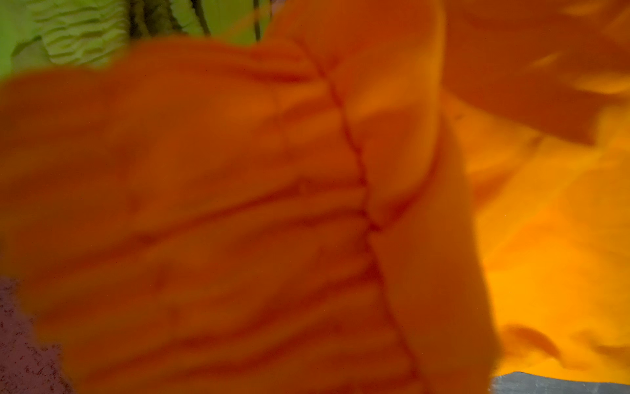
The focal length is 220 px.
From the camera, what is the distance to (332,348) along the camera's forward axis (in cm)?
8.5

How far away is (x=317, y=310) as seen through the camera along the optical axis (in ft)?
0.285

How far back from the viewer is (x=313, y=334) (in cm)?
8.2

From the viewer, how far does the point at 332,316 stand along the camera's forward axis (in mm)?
87
